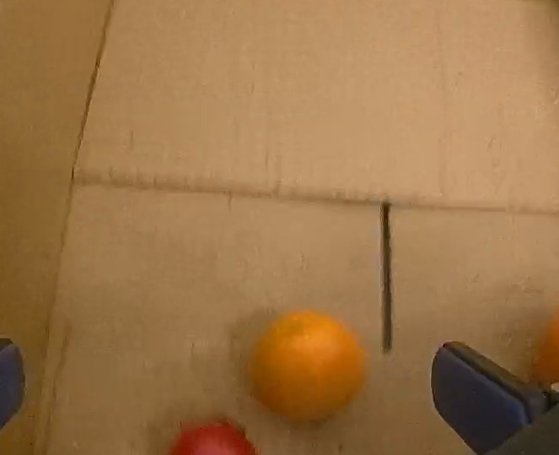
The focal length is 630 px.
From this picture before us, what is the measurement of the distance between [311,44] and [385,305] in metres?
0.128

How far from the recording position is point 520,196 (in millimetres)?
264

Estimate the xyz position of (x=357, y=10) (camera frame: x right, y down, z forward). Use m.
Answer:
(0.040, -0.107, 0.299)

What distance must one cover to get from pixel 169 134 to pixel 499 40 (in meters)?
0.172

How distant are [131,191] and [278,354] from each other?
9.7 cm

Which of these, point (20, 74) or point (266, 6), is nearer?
point (20, 74)

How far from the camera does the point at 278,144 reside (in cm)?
26.9

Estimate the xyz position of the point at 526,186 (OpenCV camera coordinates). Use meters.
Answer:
(0.111, -0.017, 0.266)

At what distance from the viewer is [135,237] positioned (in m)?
0.250

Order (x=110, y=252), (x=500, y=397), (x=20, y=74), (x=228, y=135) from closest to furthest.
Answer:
1. (x=500, y=397)
2. (x=20, y=74)
3. (x=110, y=252)
4. (x=228, y=135)

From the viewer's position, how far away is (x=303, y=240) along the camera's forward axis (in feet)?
0.839

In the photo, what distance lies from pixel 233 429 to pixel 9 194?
0.370 feet

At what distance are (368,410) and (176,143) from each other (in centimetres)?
13.6

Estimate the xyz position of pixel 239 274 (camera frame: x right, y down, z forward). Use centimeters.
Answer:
(-1.6, 1.9, 24.8)

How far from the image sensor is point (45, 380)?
22.5 centimetres

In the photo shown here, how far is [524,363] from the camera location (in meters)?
0.237

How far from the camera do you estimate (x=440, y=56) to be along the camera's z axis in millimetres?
291

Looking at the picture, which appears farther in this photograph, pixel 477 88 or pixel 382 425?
pixel 477 88

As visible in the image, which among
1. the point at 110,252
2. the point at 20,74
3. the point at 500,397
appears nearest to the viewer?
the point at 500,397

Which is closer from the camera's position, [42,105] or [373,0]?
[42,105]

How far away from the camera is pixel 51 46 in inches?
8.70

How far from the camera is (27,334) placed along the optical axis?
0.211m

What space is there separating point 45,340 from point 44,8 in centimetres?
12.6
